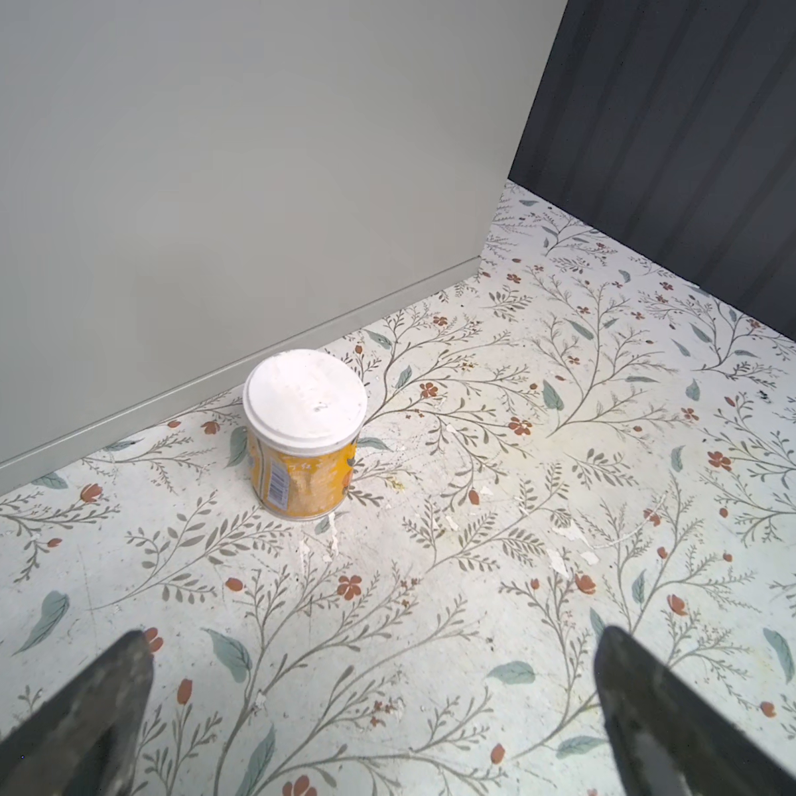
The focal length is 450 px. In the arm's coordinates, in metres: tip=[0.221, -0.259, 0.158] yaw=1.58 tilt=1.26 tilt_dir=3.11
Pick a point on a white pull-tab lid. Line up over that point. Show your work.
White pull-tab lid: pixel (301, 391)
Spot straight below the gripper: (321, 774)
Offset right in the picture ≈ -0.026 m
Offset up in the picture ≈ 0.140 m
Picture right, in the arm's axes = (cos(yaw), sin(yaw)) = (cos(1.58), sin(1.58)) = (-0.009, 1.000)
Picture up, in the arm's axes = (-sin(yaw), cos(yaw)) = (-1.000, -0.009)
Move = offset right · picture right + offset up · picture up = -0.026 · (-0.009, 1.000) + 0.140 · (-1.000, -0.009) = (-0.140, -0.027) m
Target = tip + move = (0.221, -0.259) + (-0.140, -0.027) = (0.081, -0.286) m
Distance to move = √((-0.140)² + (-0.027)²) = 0.143 m
Lined up before moving (within 0.02 m)? 0.143 ≥ 0.02, so no
